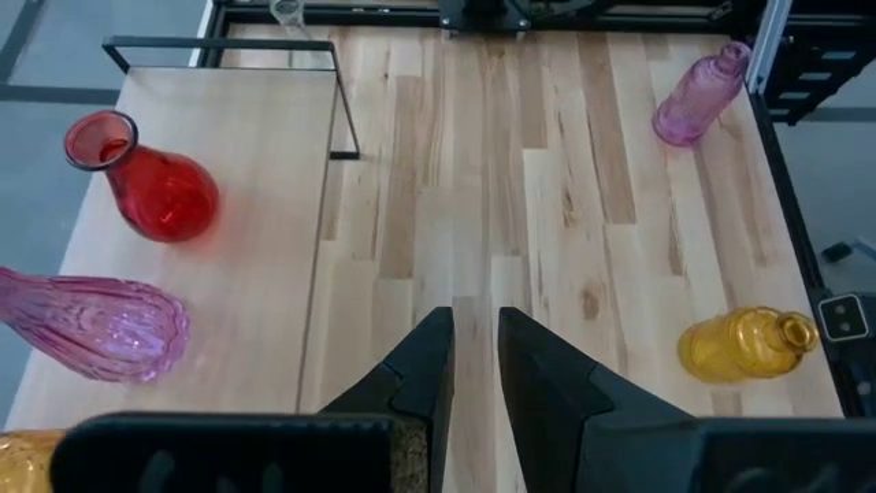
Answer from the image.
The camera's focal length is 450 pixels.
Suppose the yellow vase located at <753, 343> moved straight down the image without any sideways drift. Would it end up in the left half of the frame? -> No
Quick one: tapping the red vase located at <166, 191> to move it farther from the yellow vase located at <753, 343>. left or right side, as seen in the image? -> Right
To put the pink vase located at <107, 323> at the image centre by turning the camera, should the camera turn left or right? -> Left
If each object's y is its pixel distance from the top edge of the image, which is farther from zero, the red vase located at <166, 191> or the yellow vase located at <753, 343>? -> The yellow vase
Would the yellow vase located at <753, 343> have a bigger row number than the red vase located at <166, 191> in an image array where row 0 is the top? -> Yes
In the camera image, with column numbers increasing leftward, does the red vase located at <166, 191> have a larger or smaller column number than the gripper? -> Larger
